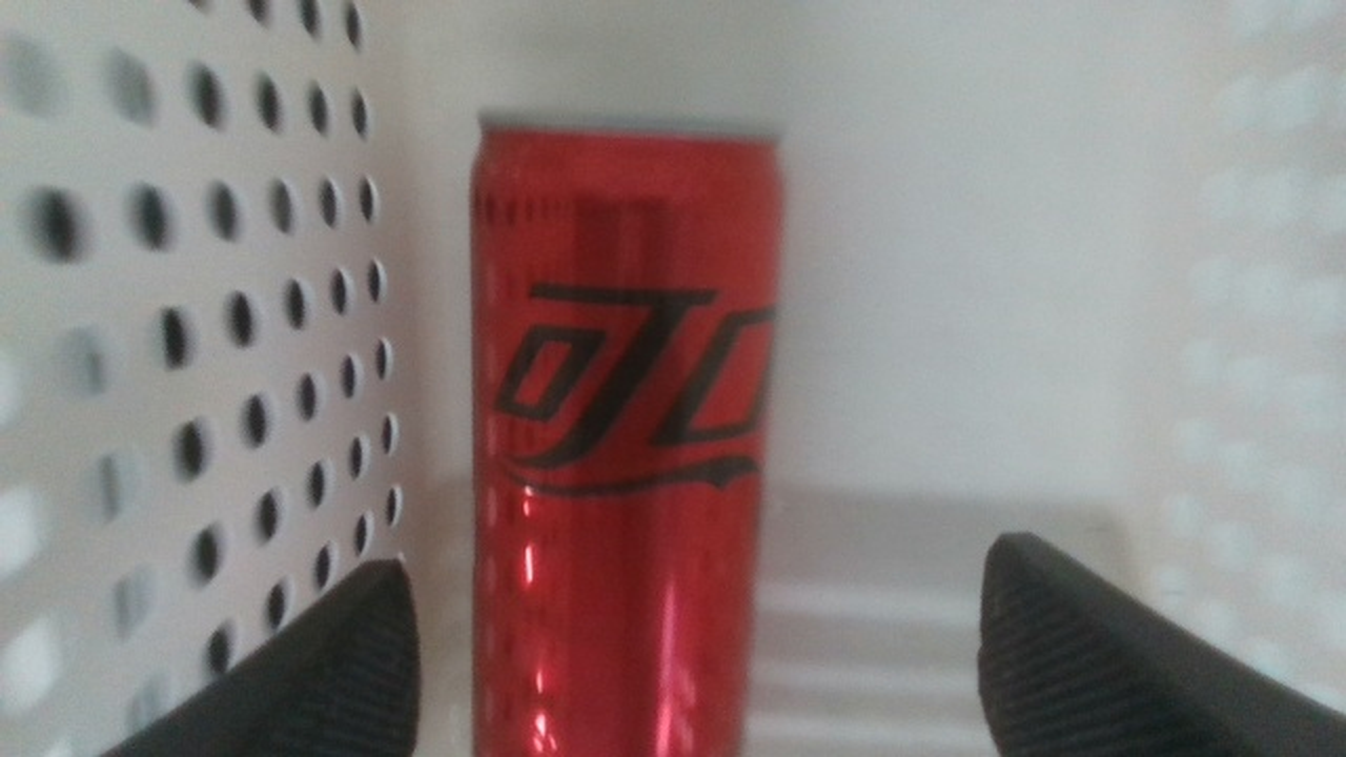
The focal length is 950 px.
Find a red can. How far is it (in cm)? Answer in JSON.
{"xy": [623, 209], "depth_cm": 15.5}
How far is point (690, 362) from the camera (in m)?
0.163
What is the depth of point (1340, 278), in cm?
19.2
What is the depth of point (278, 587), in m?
0.147
